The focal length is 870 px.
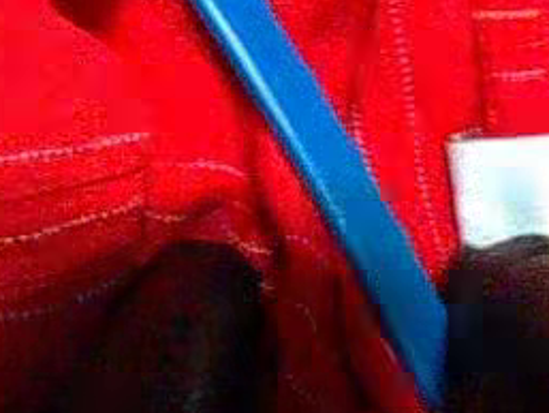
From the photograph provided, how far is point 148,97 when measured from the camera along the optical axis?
93 millimetres

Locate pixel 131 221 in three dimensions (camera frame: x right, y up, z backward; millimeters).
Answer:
(-14, -1, -84)

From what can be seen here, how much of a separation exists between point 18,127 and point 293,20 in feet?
0.112

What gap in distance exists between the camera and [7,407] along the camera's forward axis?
78 millimetres

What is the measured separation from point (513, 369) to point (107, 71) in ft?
0.151

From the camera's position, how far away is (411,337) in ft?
0.299

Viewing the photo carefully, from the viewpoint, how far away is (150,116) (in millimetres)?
93

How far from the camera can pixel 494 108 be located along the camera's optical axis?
98 millimetres

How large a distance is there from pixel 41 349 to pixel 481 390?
1.63 inches

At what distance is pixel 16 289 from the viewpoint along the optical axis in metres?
0.078

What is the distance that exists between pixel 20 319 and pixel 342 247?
0.110 feet

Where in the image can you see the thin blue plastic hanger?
(291, 144)

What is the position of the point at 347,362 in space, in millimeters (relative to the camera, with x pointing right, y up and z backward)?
(8, -17, -94)

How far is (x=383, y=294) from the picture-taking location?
0.091 metres

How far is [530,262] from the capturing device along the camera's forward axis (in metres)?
0.089
